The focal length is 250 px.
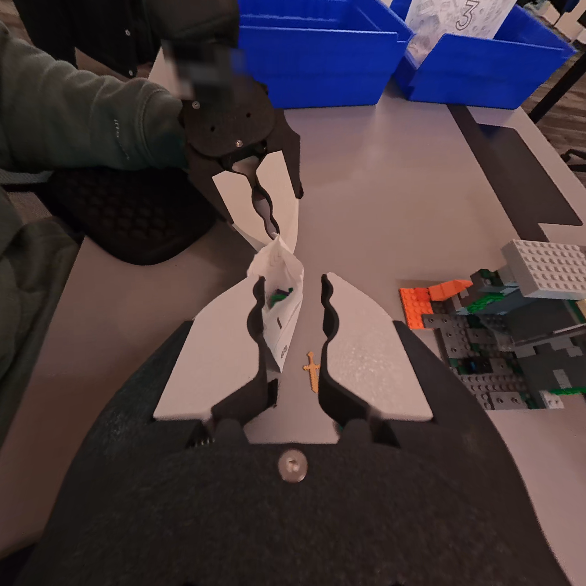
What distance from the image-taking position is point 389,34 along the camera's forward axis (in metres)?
0.358

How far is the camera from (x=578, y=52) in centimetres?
307.4

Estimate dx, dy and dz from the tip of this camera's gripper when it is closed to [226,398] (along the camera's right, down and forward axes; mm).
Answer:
(-18, 37, -78)

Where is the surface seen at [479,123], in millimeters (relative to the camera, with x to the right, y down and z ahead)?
(371, -338, 490)

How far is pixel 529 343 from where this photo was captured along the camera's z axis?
0.249m

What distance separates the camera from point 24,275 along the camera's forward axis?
213 millimetres

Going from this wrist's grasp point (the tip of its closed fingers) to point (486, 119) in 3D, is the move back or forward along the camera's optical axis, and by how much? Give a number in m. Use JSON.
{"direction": "forward", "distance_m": 0.357}

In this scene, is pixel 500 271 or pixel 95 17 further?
pixel 95 17

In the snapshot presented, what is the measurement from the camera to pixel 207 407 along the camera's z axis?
6.4 centimetres

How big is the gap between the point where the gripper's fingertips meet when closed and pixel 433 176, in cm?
37.9

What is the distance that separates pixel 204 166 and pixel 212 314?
158 millimetres

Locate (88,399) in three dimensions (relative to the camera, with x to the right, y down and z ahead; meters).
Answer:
(-0.163, 0.085, 0.197)

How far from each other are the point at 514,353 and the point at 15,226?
493 millimetres

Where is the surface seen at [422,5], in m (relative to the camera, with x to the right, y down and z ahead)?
(0.247, -0.549, 0.469)

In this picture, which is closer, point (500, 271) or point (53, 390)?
point (53, 390)

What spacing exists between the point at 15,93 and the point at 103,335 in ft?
0.803

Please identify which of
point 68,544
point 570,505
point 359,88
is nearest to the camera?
point 68,544

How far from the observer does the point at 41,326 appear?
8.25 inches

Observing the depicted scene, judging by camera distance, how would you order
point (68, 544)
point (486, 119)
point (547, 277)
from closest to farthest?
point (68, 544)
point (547, 277)
point (486, 119)

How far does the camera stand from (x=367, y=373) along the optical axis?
0.240ft

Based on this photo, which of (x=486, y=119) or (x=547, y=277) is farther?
(x=486, y=119)

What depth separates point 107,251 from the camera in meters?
0.254

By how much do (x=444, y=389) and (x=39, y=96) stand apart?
1.289ft

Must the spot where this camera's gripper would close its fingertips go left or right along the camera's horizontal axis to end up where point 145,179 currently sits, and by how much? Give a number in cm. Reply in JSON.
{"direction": "left", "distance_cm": 16.9}

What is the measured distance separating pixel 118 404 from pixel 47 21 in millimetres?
1338

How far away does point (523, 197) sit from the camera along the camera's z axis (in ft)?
1.312

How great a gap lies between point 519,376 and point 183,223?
1.262 feet
